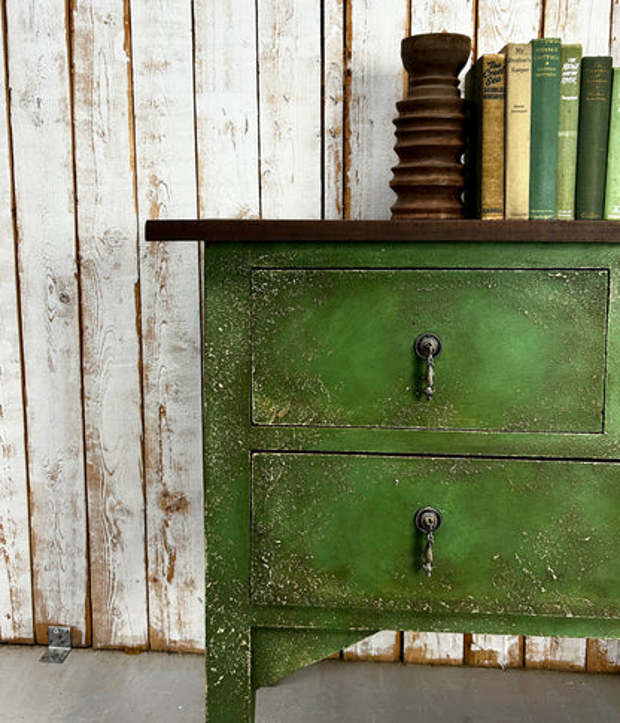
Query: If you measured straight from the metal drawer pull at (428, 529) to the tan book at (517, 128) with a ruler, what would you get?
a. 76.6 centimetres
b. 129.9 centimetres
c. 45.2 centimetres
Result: c.
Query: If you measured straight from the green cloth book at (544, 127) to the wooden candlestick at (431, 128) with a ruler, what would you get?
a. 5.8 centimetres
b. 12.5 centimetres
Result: b.
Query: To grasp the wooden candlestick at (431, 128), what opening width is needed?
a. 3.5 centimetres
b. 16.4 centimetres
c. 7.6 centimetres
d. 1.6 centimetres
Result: c.
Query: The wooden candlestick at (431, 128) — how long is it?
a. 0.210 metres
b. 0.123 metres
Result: a.
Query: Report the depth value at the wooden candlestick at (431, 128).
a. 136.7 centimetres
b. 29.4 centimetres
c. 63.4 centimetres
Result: a.
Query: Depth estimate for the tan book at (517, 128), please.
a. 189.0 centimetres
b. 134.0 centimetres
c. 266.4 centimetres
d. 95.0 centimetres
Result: b.
